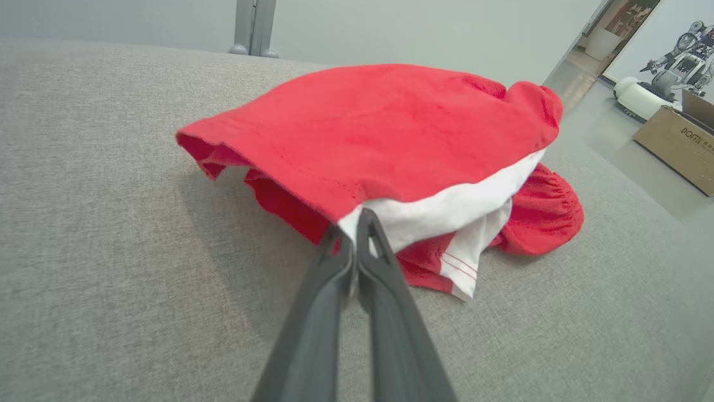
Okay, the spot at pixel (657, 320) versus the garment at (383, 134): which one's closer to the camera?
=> the garment at (383, 134)
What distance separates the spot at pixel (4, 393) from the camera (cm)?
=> 9 cm
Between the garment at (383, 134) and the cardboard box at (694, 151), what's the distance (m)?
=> 2.56 m
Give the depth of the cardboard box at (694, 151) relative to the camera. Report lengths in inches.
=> 70 in
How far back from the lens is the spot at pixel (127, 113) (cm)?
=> 20 cm
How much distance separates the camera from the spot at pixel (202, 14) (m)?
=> 0.57 m
